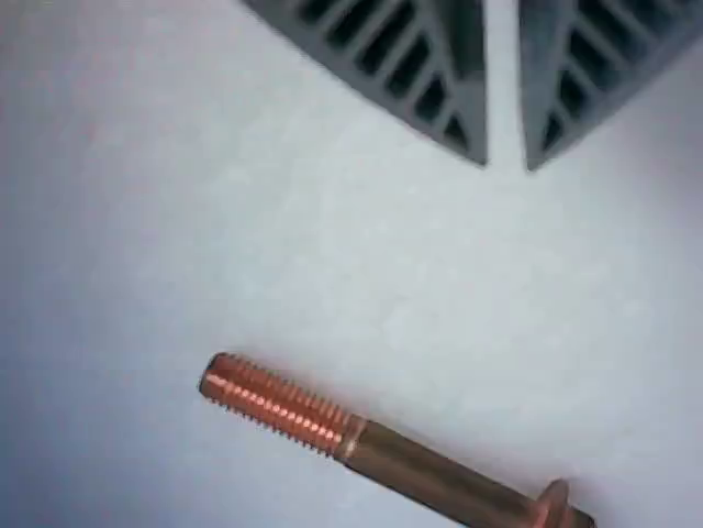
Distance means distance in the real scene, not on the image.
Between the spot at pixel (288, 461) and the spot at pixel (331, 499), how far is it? 18 mm
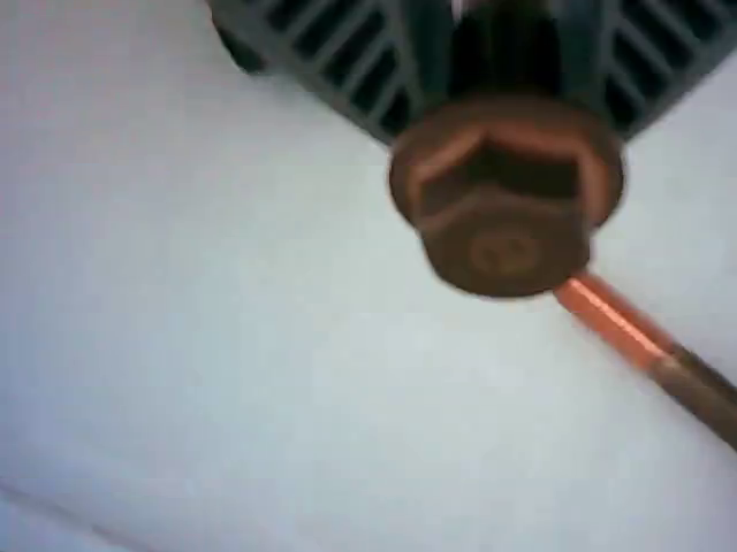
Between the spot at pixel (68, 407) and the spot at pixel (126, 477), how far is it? 42 mm
